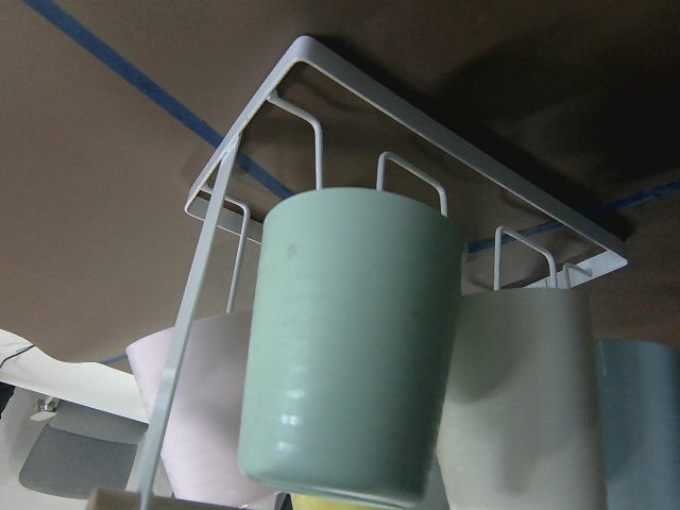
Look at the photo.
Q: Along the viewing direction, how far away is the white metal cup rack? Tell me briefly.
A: 11.2 inches from the camera.
